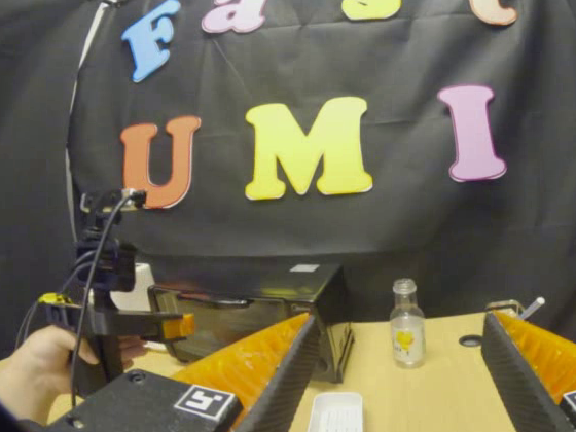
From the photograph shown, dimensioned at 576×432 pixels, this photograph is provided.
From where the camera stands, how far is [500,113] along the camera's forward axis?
75.0 cm

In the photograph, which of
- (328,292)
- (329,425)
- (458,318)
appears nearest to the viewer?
(329,425)

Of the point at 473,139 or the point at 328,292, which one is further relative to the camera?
the point at 473,139

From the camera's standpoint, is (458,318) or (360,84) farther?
(360,84)

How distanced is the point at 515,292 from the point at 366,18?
1.086 m

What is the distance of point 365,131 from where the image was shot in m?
0.875

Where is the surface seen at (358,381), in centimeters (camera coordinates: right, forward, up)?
(10.1, 52.4, -34.2)

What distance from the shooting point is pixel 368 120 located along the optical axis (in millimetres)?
873

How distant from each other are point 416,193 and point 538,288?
1.643 ft

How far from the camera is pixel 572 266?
2.289ft

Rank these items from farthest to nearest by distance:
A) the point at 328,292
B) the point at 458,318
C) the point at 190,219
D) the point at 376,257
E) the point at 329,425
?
the point at 190,219 → the point at 376,257 → the point at 458,318 → the point at 328,292 → the point at 329,425

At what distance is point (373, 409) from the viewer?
424 mm

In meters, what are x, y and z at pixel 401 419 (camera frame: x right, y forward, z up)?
(0.134, 0.385, -0.348)

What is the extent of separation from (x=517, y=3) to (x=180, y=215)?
1397mm

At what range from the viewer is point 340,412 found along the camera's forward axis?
407mm

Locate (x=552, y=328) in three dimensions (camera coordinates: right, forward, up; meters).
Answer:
(0.773, 0.724, -0.434)

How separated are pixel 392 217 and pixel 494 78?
0.569 m

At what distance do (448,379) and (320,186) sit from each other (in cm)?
63.7

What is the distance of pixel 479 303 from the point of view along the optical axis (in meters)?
0.794

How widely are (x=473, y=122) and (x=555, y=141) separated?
0.275 m

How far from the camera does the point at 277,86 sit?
3.072ft

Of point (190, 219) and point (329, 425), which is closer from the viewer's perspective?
point (329, 425)

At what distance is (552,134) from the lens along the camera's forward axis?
2.316 ft
